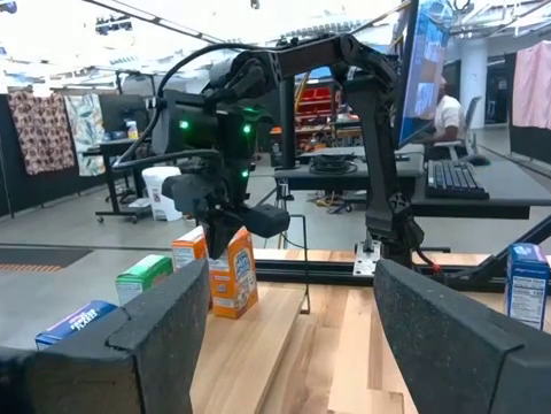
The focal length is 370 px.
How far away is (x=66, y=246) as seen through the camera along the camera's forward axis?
144.81 inches

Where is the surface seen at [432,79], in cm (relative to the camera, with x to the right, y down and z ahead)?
(50.9, -41.4, 123.4)

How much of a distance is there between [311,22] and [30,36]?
3.95 metres

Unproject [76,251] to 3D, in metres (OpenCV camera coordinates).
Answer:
(-1.957, 0.434, 3.546)

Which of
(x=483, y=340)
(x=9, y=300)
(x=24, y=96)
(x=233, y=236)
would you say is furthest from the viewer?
(x=24, y=96)

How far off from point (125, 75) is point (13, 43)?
155.9 cm

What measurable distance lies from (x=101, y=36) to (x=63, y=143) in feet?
5.47

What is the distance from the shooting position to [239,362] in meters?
0.47

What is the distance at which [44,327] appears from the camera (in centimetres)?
226.3

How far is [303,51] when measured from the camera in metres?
0.51

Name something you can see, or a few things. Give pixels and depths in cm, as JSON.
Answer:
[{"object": "orange box", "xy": [237, 244], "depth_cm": 56.4}]

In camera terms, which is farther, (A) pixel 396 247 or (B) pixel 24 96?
(B) pixel 24 96

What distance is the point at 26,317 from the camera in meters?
2.39

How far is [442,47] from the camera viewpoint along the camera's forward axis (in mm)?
1270

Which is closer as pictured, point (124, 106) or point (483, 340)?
point (483, 340)

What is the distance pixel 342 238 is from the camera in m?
3.27

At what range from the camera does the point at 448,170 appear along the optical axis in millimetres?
1273

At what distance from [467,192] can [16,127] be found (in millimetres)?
5669
